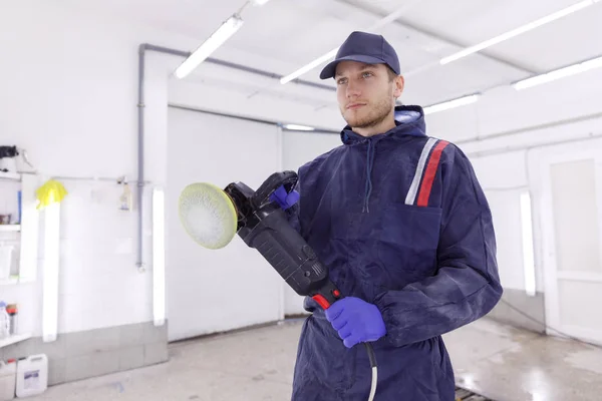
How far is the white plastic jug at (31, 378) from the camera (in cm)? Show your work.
Opposite edges: (31, 355), (31, 395)
Actual size ≈ 29.5 cm
Size in the image = 395 - 355 = 40 px
Focal length ≈ 380 px
Depth = focal length × actual size / size in the image = 380 × 29.5 / 40 = 280.2 cm
